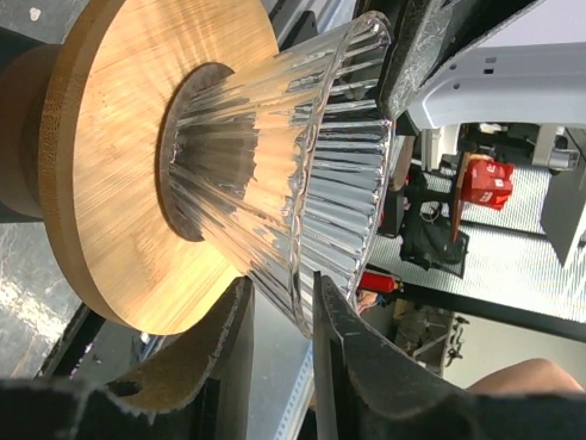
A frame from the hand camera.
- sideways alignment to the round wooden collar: 2.9 cm left
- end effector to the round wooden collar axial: 5.1 cm
